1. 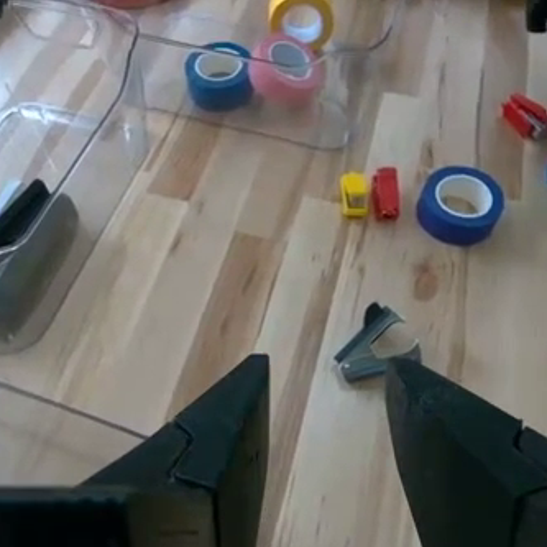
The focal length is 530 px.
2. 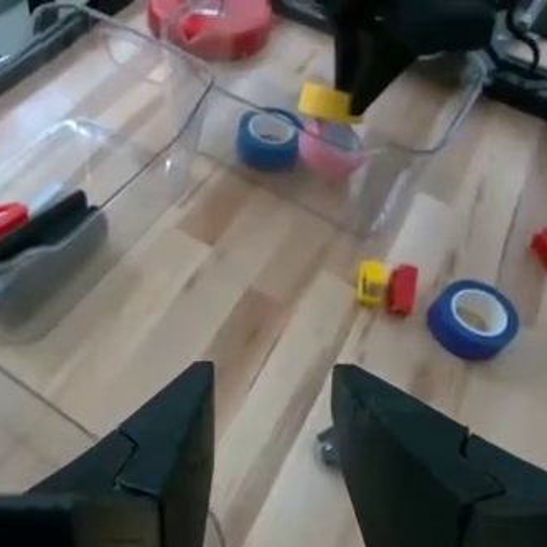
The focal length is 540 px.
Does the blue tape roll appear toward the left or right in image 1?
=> Right
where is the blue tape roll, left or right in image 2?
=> Right
